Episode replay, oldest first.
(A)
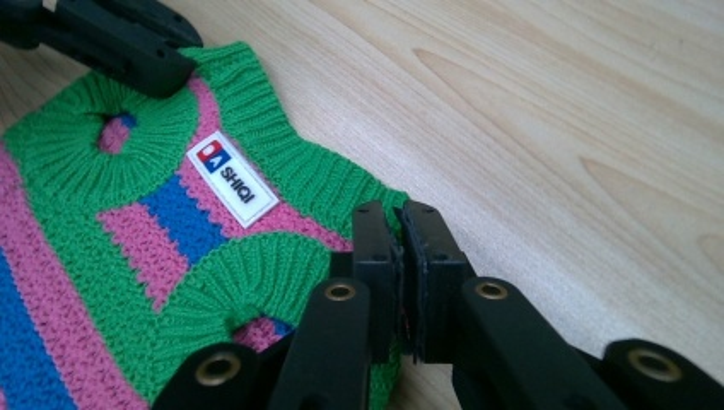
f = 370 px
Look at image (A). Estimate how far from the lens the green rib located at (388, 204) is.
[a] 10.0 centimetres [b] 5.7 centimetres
a
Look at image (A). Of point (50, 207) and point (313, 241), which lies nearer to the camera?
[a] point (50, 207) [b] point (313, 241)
b
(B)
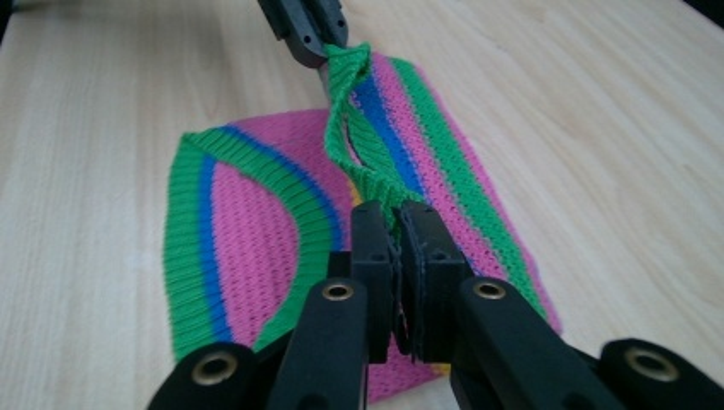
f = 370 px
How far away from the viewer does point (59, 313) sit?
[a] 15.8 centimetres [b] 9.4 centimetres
a
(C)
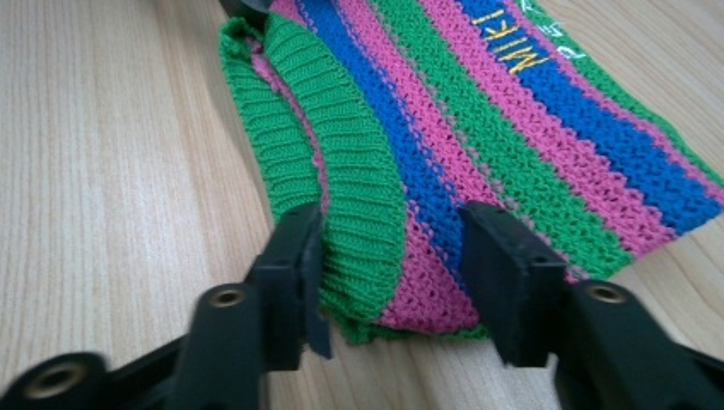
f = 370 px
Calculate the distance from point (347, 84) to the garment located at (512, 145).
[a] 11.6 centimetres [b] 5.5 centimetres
b
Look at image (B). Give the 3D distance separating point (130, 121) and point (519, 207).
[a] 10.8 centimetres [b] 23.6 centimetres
b
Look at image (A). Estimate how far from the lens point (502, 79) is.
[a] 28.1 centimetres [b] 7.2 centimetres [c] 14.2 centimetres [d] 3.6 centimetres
c
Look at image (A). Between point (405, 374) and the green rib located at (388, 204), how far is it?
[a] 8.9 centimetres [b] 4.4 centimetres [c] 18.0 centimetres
b
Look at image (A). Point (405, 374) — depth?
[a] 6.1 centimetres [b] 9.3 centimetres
b
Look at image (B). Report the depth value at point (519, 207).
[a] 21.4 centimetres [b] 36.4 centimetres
a
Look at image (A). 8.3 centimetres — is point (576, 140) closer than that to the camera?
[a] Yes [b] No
b
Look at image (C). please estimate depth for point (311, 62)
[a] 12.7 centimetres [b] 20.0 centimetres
a
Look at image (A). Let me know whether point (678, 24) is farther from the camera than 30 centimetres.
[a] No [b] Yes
a
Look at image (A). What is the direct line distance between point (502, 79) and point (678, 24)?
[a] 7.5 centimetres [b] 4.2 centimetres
a
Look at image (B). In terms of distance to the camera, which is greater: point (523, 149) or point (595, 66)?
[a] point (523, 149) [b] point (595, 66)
b
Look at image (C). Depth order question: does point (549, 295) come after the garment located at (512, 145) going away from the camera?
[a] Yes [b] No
b
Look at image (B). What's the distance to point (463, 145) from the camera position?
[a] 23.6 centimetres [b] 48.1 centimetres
a
